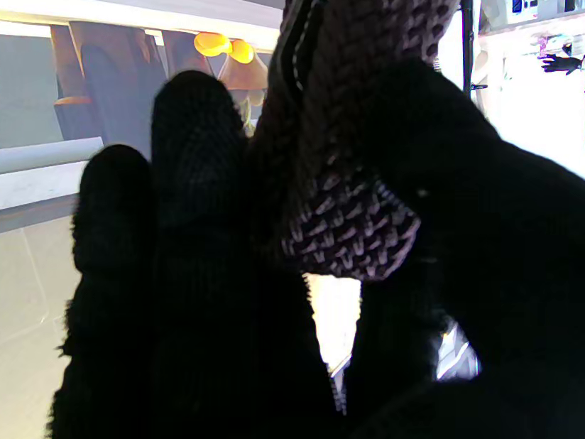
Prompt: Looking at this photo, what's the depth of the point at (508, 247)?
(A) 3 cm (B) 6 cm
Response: (B)

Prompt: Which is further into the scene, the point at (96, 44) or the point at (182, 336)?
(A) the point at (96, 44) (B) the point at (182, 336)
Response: (A)

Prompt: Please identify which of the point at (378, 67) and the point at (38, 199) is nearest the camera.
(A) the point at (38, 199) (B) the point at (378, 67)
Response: (B)

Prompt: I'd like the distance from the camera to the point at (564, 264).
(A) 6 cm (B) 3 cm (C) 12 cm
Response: (A)

